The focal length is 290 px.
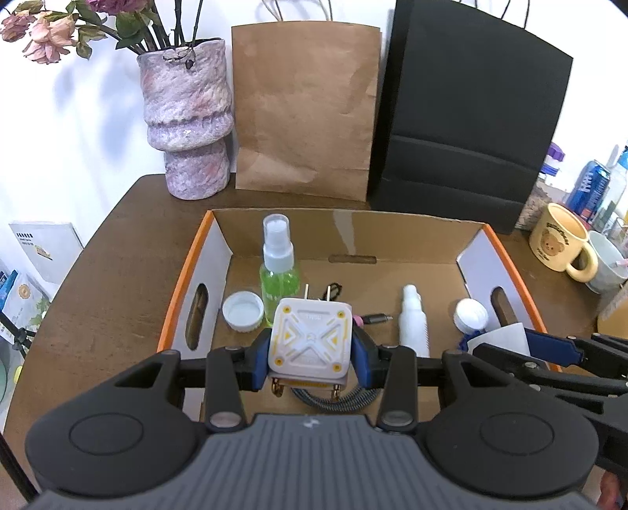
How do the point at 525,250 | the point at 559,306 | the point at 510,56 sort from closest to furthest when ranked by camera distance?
the point at 510,56, the point at 559,306, the point at 525,250

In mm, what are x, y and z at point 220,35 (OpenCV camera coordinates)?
(-141, -347, 332)

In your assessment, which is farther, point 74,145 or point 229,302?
point 74,145

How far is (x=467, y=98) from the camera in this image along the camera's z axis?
0.950 ft

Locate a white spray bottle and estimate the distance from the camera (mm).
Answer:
(412, 322), 266 mm

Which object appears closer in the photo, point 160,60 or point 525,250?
point 160,60

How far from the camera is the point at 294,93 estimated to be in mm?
355

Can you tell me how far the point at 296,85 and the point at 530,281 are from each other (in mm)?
442

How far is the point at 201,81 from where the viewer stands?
0.981ft

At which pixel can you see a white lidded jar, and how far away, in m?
[471, 314], 0.284 m

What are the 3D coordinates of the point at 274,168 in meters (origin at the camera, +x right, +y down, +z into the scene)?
(-0.058, -0.144, 0.432)

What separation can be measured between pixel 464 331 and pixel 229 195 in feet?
1.25

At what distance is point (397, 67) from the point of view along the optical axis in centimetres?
29.2

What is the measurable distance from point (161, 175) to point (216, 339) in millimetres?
379

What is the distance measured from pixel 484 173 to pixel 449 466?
0.42 m

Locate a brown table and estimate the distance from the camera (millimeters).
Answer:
(118,283), 309 millimeters

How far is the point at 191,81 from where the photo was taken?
0.955ft

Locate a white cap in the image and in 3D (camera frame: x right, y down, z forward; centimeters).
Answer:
(243, 311), at (-6.8, 4.8, 27.8)

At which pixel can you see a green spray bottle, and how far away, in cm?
[278, 271], 21.6 cm

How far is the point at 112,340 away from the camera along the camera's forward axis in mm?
254

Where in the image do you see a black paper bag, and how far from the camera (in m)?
[467,126], 0.315 m

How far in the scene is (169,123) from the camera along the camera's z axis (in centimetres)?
32.0

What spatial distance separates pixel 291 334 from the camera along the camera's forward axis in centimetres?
13.4
